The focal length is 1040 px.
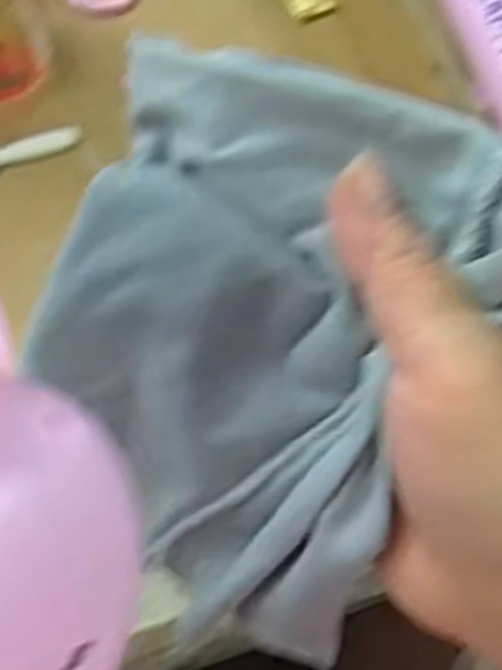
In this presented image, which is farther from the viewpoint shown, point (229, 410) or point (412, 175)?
point (229, 410)

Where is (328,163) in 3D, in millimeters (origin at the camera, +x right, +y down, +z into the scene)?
(19, -43, 261)

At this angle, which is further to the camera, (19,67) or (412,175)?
(19,67)

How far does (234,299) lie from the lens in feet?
0.904

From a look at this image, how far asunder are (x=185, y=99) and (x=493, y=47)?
209 mm

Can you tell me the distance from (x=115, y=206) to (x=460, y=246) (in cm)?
8.9

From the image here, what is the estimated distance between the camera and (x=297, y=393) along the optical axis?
28.6 cm

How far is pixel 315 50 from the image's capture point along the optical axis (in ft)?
1.690

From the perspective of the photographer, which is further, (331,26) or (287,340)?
(331,26)

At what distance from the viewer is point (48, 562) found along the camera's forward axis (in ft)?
0.666

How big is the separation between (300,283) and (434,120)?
0.056 m

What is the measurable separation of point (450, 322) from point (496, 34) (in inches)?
9.30

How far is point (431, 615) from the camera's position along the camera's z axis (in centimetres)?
27.3

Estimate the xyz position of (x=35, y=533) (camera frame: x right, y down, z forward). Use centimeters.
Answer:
(-4.1, 3.8, 20.0)

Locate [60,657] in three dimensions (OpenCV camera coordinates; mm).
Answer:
(-37, 62, 204)

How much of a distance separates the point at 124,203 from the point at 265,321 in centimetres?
4.9

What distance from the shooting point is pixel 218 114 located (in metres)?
0.263

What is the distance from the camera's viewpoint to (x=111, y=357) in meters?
0.293

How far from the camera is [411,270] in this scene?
0.240m

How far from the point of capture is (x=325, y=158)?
0.854 feet

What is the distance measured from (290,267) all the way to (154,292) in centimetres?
3.6

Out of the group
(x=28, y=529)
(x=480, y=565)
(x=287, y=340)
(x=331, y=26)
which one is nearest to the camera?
(x=28, y=529)

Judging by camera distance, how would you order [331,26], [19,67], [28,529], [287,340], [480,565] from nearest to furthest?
1. [28,529]
2. [480,565]
3. [287,340]
4. [19,67]
5. [331,26]
